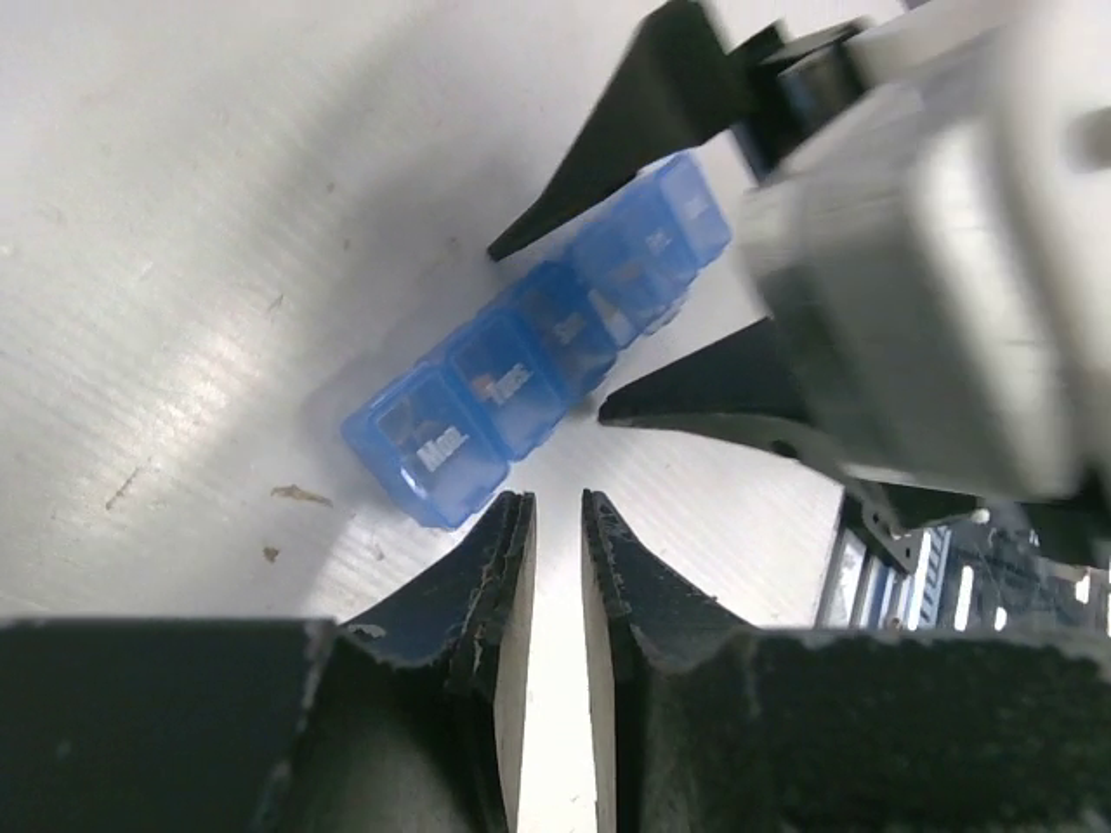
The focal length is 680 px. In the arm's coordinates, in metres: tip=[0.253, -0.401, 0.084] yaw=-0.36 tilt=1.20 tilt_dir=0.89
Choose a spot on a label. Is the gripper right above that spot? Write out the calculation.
Label: pixel (438, 450)
Spot straight below the gripper: (453, 516)
Offset right in the picture: about -0.006 m
Offset up in the picture: about 0.017 m
Picture right, in the arm's axes = (cos(yaw), sin(yaw)) = (cos(-0.36), sin(-0.36)) = (0.936, -0.352)
Picture up, in the arm's axes = (-sin(yaw), cos(yaw)) = (0.352, 0.936)
Move = offset right * picture right + offset up * picture up = -0.006 * (0.936, -0.352) + 0.017 * (0.352, 0.936) = (0.000, 0.018) m
Goal = tip + move = (0.253, -0.401) + (0.000, 0.018) = (0.253, -0.383) m
Distance to move = sqrt(0.000^2 + 0.018^2) = 0.018 m
Lined up (within 0.02 m)? 0.018 < 0.02, so yes
